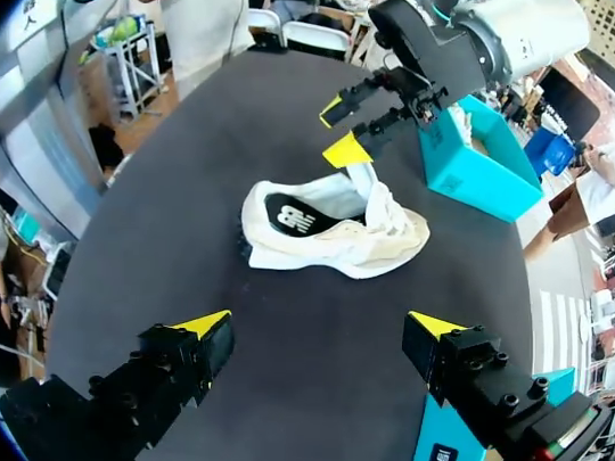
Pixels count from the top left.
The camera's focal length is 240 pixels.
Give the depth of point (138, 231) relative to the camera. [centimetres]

33.1 cm or so.

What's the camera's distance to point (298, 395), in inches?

About 10.3 in from the camera.

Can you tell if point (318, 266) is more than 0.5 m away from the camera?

nope

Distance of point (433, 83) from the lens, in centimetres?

The camera is 15.7 cm from point (433, 83).

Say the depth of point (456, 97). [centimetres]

It's about 16.4 cm away.

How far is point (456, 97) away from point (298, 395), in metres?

Best guess: 0.383 m.

